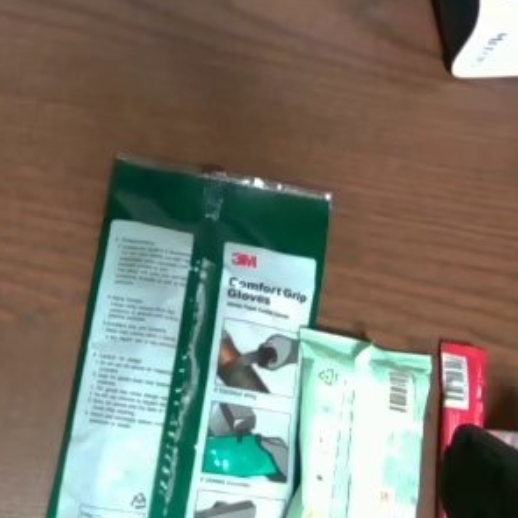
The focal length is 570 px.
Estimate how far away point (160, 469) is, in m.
0.310
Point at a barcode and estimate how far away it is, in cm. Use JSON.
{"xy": [453, 360], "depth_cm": 35.5}
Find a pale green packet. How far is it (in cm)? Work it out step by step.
Location: (364, 387)
Opposite edges: (301, 449), (420, 466)
Span in the image = sqrt((420 - 301)^2 + (466 - 449)^2) = 120 px
Actual span ≈ 7.0 cm
Depth = focal length * actual span / span in the image = 570 * 7.0 / 120 = 33.2 cm
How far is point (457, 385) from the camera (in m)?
0.348
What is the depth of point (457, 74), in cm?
40.7
